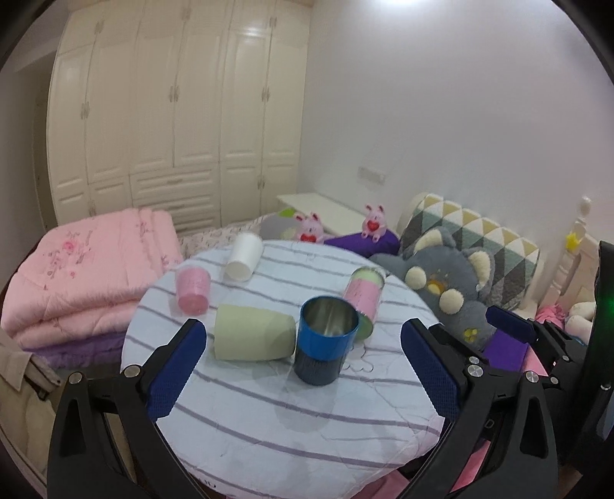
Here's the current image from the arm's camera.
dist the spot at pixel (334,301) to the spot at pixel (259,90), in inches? approx 80.4 in
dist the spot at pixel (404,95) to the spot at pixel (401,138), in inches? approx 11.0 in
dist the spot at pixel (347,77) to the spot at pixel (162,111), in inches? approx 56.1 in
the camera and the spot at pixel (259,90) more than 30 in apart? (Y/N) Y.
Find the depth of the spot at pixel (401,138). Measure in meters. Approximately 1.190 m.
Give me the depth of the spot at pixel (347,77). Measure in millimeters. About 1381 mm.
